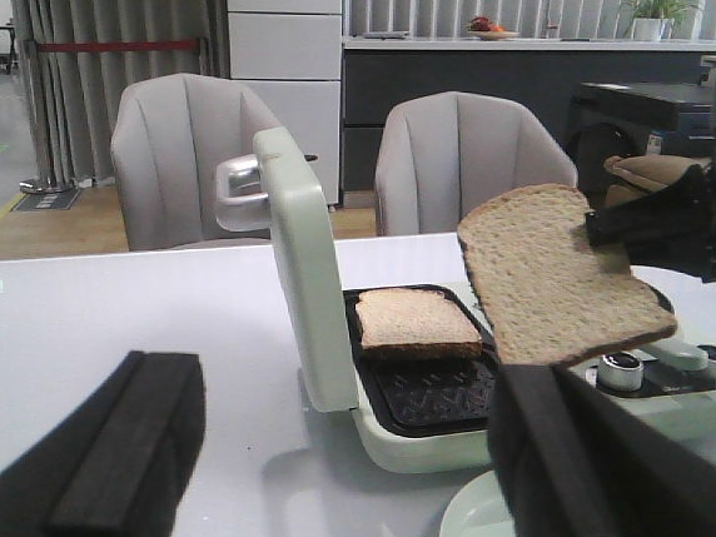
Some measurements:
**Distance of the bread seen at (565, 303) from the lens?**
I'd estimate 39.3 centimetres.

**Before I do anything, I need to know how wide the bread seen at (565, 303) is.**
Around 9.8 centimetres across.

